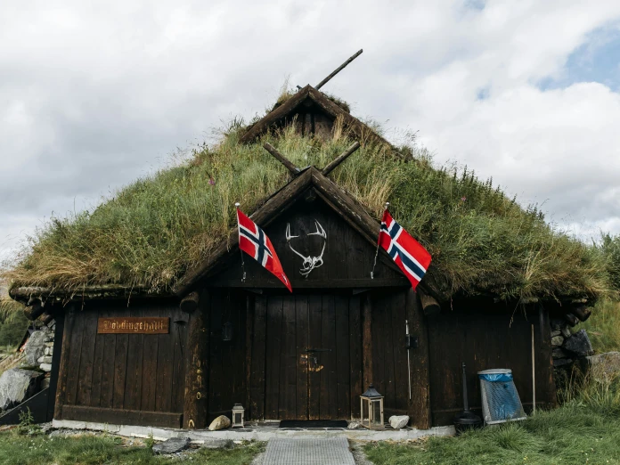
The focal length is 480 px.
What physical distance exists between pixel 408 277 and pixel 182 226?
3547 millimetres

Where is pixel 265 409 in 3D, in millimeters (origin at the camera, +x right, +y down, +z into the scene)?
(-668, 2680, 7336)

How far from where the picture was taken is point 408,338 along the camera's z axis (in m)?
6.86

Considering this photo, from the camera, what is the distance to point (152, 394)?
706 centimetres

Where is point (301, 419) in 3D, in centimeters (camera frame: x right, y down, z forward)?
(-13, 281, 729)

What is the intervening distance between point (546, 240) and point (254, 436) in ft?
18.4

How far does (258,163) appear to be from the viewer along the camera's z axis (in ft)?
33.1

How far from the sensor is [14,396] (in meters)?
8.13

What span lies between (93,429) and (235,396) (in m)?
2.18

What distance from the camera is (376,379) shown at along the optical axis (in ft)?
23.7

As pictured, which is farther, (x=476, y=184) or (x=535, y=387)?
(x=476, y=184)

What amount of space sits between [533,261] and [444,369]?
2091mm

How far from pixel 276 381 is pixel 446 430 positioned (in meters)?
2.56

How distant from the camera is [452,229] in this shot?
7.73 meters

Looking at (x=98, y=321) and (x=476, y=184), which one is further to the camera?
(x=476, y=184)

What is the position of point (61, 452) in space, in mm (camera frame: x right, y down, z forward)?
(-2976, 2635, 5798)

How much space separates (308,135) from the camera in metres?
12.2

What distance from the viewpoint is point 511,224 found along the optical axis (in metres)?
8.54

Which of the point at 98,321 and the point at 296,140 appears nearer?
the point at 98,321

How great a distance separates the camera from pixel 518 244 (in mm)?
7739

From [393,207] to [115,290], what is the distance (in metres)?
4.54
